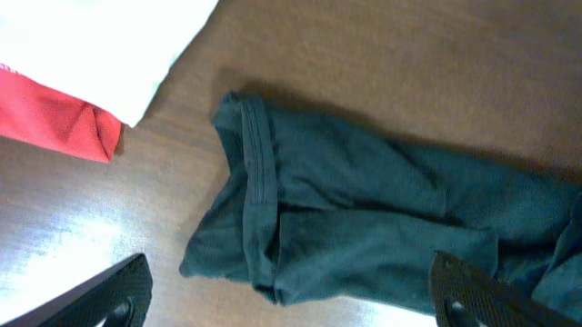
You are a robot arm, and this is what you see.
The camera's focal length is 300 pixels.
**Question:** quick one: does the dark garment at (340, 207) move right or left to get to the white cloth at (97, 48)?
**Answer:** Left

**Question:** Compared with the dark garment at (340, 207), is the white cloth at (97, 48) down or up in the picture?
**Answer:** Up

